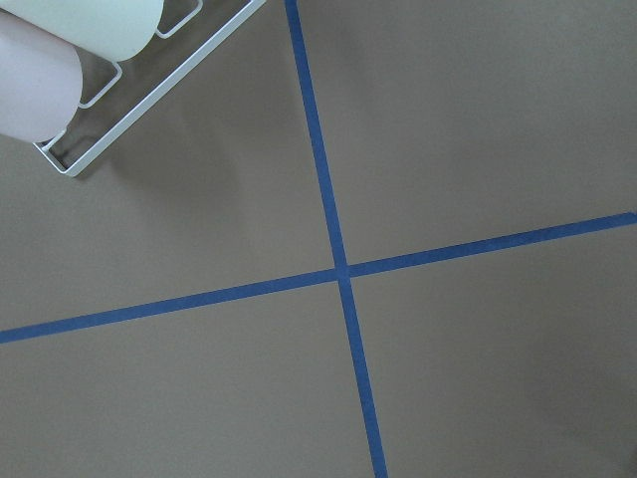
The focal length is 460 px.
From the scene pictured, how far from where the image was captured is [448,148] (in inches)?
14.69

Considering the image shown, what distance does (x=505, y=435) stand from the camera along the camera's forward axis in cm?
35.9

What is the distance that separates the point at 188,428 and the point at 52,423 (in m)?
0.11

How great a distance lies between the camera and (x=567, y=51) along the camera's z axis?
1.225ft

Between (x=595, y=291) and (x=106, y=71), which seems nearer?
(x=595, y=291)

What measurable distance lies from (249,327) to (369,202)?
0.14 m

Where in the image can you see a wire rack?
(64, 163)

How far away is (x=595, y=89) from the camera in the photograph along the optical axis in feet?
1.22

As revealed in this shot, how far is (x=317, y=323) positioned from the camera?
0.37 metres

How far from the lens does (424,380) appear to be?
364 mm

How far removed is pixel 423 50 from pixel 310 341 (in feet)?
0.83

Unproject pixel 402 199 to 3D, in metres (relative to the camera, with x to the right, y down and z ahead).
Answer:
(0.067, -0.034, 0.372)

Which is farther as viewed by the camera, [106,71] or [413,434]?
[106,71]

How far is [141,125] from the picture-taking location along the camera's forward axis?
0.39 meters

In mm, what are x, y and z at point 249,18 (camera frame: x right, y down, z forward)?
(-58, -186, 386)

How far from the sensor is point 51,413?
0.38m

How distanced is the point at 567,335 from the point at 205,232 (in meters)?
0.30
